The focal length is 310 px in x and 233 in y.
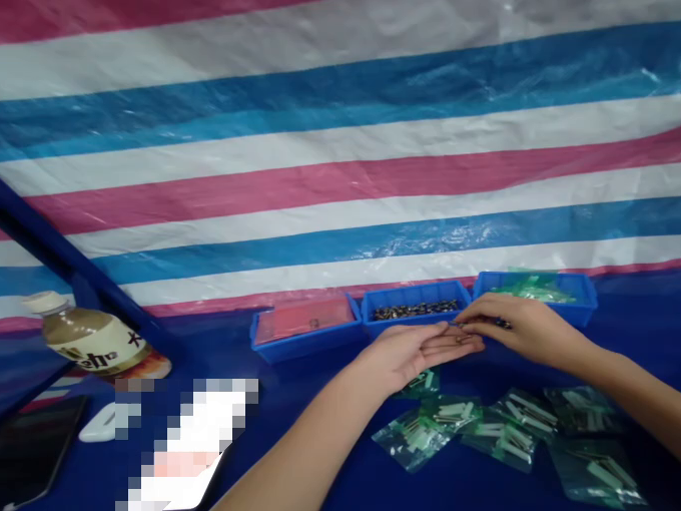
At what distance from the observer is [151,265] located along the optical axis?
1.948 ft

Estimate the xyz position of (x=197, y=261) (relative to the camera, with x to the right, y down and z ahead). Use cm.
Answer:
(-23.9, 1.8, 59.1)

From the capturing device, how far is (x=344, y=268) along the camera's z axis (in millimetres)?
582

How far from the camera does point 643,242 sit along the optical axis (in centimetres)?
43.3

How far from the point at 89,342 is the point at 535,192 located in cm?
64.1

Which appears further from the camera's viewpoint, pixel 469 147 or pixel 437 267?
pixel 437 267

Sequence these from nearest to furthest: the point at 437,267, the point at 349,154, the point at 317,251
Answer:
the point at 349,154 → the point at 437,267 → the point at 317,251

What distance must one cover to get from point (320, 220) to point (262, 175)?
0.115 m

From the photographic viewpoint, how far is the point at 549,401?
256 millimetres

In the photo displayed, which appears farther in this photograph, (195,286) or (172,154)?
(195,286)

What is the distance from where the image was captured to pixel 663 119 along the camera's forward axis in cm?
35.5

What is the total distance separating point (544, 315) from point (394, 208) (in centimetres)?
33.6

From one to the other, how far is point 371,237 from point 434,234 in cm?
10.7

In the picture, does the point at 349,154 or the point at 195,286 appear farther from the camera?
the point at 195,286

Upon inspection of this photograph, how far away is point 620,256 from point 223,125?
0.631 metres

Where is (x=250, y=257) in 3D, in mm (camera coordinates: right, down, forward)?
(-152, 9, 592)

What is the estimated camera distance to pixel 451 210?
514 mm

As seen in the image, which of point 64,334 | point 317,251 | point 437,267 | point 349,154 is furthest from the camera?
point 317,251

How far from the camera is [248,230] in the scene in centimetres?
55.9

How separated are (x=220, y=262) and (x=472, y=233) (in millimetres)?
441

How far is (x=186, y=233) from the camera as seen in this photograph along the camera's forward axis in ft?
1.827

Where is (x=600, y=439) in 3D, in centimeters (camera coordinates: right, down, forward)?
(22.6, 21.0, 21.2)

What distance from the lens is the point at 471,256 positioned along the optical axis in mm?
523
